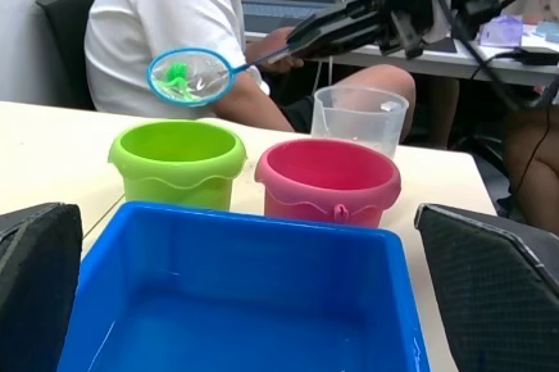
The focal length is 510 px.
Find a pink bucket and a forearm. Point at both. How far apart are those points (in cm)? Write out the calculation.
Pink bucket: pixel (339, 168), depth ≈ 44.5 cm
Forearm: pixel (248, 107), depth ≈ 83.8 cm
Offset across the image ≈ 16.8 cm
Depth offset = 83.8 − 44.5 = 39.3 cm
Straight-line distance = √(offset across the image² + depth offset²) = √(16.8² + 39.3²) = 42.7 cm
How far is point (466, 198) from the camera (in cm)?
50.6
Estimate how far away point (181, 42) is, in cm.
86.1
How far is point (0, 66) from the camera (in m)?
0.88
